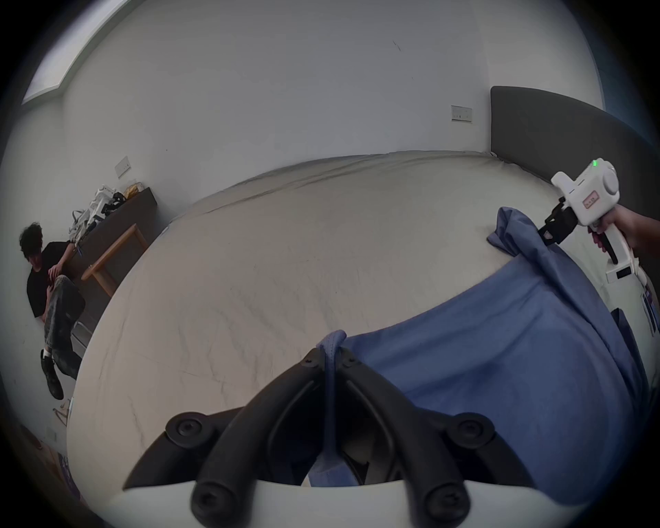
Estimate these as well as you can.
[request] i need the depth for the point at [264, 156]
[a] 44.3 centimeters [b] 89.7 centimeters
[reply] [b] 89.7 centimeters
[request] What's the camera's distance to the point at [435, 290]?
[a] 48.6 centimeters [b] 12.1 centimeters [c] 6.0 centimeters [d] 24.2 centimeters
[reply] [d] 24.2 centimeters
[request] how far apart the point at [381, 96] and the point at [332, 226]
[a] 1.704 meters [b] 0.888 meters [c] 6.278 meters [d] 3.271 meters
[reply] [b] 0.888 meters
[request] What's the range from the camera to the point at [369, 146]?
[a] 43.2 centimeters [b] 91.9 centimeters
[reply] [b] 91.9 centimeters
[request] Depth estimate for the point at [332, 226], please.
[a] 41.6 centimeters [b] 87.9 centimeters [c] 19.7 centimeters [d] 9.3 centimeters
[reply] [a] 41.6 centimeters
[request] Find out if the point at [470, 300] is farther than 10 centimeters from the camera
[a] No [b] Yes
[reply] [b] Yes
